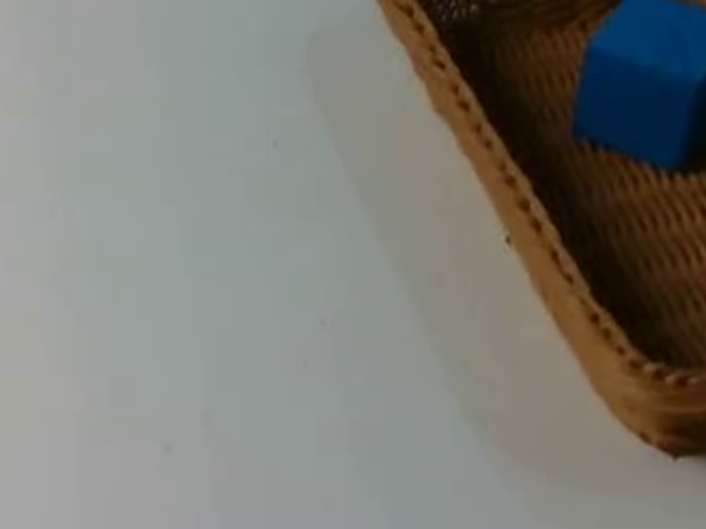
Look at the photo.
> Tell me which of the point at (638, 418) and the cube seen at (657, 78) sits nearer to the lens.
Out of the point at (638, 418) and the cube seen at (657, 78), closest to the camera is the point at (638, 418).
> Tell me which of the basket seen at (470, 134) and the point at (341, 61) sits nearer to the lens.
Out of the basket seen at (470, 134) and the point at (341, 61), closest to the camera is the basket seen at (470, 134).
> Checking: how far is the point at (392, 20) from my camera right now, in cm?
From the viewpoint of this photo, the point at (392, 20) is 58.1 centimeters away.
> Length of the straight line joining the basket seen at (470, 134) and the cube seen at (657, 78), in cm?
The actual distance between the basket seen at (470, 134) and the cube seen at (657, 78) is close to 9.0 centimeters.
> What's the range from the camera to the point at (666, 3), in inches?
The point at (666, 3) sits 22.7 inches from the camera.
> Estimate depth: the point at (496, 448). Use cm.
Measured from the camera, the point at (496, 448) is 48.6 centimeters away.
